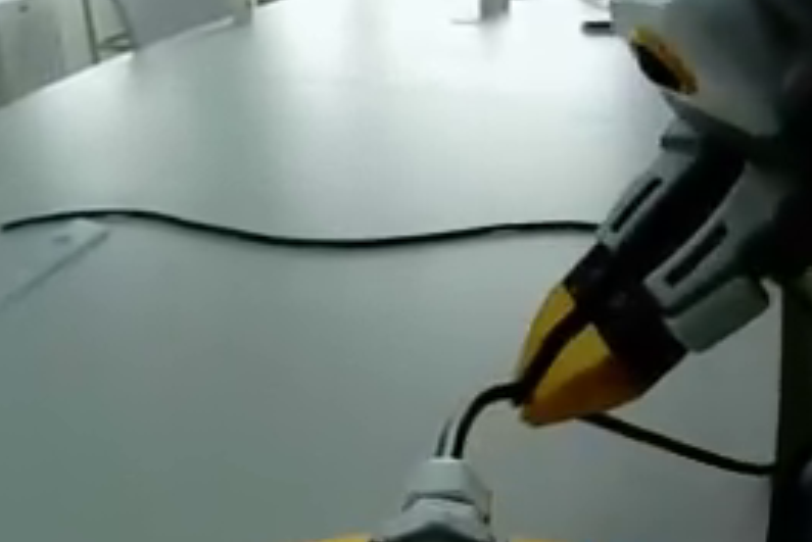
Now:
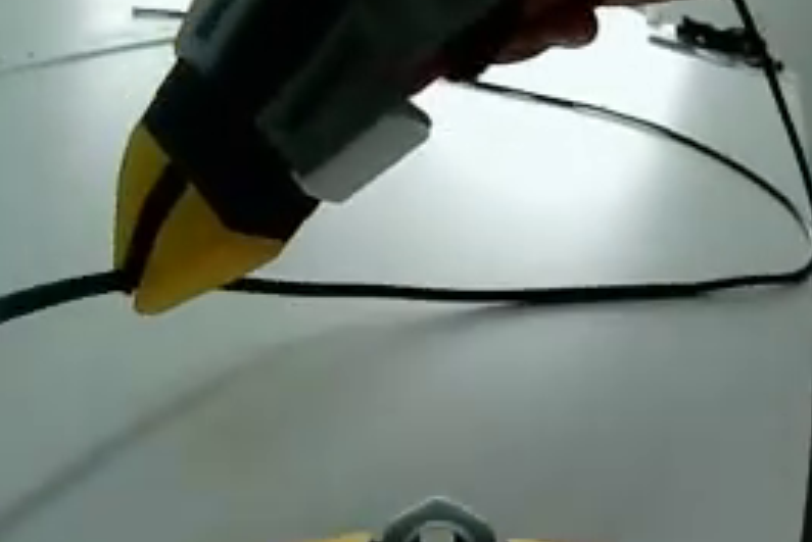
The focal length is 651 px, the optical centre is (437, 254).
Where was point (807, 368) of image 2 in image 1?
out of view
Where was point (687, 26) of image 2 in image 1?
out of view
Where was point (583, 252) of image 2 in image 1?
out of view
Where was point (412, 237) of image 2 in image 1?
out of view
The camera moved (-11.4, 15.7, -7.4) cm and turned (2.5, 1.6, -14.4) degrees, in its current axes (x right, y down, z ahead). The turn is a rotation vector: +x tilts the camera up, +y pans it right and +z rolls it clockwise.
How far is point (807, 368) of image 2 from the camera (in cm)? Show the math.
Same point in image 1: out of view, so can't triangulate
Depth by eye ≈ 29.8 cm
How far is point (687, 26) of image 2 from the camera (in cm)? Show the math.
Same point in image 1: out of view, so can't triangulate
Depth by eye ≈ 164.8 cm
